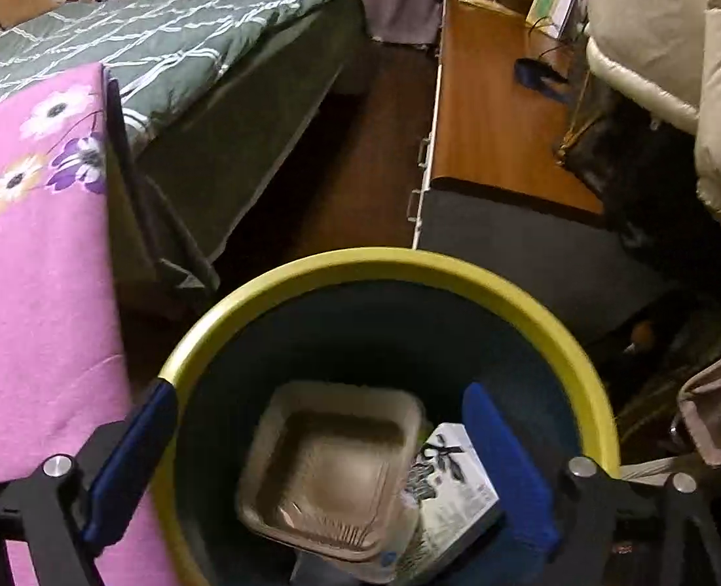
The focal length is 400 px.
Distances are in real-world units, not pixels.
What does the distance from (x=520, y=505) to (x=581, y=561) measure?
1.06 inches

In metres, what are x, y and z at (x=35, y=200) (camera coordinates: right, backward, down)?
(-0.199, -0.184, -0.056)

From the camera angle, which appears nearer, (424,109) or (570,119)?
(570,119)

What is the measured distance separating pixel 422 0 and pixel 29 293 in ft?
9.02

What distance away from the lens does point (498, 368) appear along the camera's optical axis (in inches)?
9.31

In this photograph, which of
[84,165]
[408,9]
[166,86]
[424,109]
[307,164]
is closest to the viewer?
[84,165]

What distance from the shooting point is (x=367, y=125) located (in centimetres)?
170.9

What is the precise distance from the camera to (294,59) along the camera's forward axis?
1041 mm

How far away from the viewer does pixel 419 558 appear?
22.7 centimetres

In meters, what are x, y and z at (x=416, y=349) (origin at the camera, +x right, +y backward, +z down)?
(0.037, -0.259, 0.036)

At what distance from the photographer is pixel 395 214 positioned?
4.455 feet

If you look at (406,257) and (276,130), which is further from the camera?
(276,130)

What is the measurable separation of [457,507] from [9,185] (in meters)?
0.37

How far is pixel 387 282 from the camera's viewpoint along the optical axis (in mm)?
238

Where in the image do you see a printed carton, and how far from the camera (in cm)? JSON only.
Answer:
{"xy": [454, 497], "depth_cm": 23.0}

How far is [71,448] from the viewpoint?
0.11m

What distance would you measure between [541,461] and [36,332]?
7.52 inches

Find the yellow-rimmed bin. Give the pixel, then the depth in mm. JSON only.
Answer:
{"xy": [551, 321], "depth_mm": 209}

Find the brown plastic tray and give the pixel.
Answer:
[329,470]

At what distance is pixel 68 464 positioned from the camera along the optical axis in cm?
6.2
